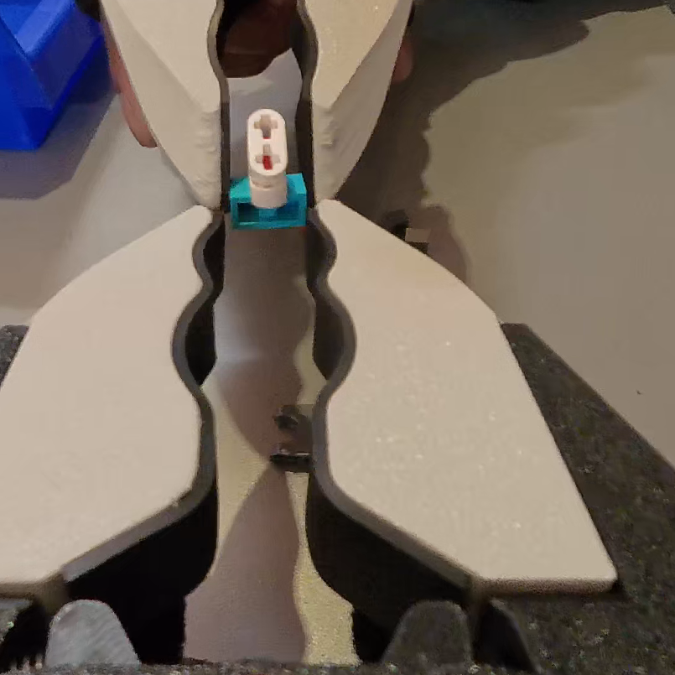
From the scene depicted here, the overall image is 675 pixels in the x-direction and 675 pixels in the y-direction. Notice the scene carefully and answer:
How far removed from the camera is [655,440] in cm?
20.1

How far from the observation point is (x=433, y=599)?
2.76 inches

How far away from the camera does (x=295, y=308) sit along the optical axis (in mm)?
229

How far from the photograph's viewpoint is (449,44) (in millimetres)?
325

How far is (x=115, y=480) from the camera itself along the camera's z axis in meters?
0.073

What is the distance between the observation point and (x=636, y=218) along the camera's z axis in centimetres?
25.3

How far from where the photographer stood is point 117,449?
76 mm
